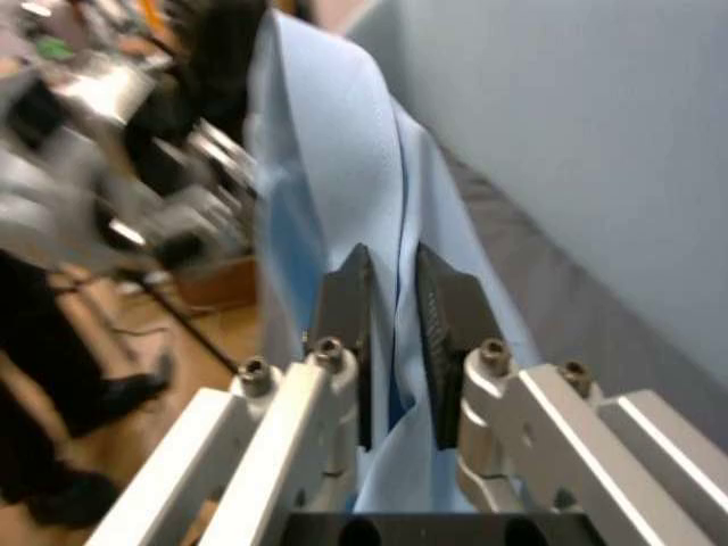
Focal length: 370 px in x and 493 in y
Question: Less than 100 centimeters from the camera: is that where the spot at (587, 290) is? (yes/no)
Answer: Yes

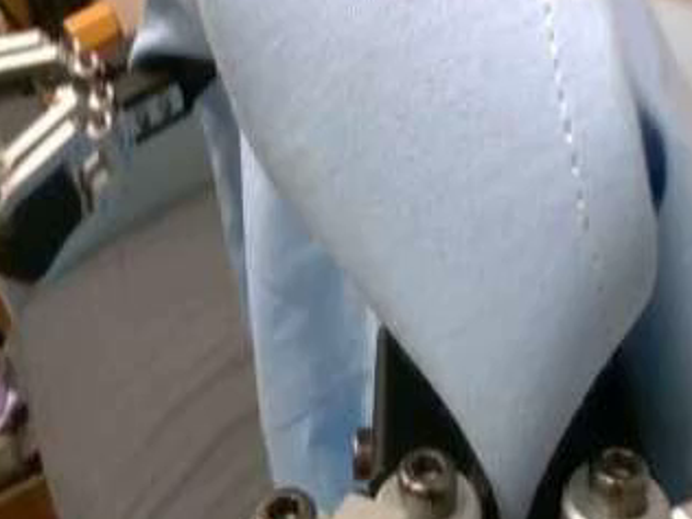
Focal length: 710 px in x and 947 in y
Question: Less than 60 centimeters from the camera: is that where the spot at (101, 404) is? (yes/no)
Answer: No

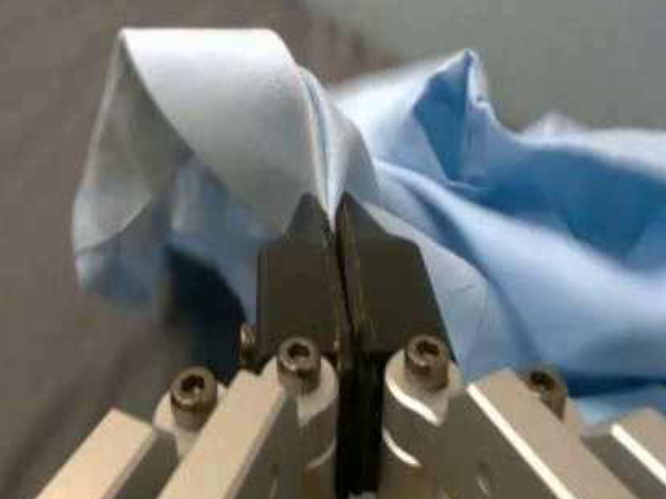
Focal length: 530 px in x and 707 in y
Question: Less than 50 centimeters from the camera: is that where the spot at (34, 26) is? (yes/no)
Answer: No

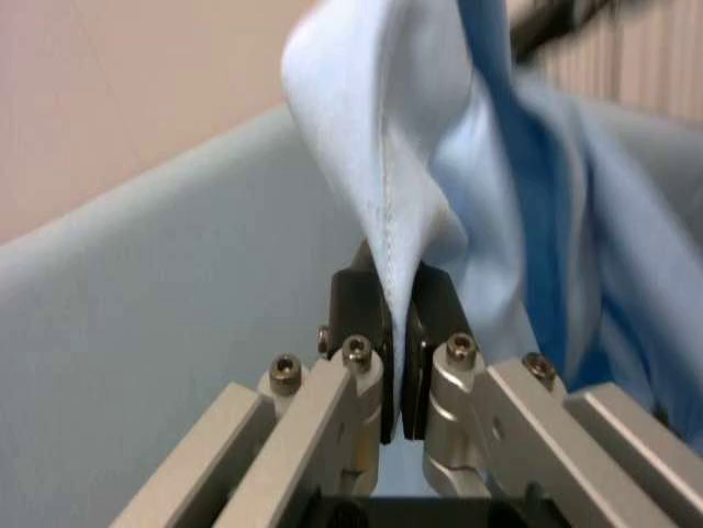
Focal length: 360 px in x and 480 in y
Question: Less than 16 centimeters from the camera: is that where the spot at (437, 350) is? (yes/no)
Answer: Yes

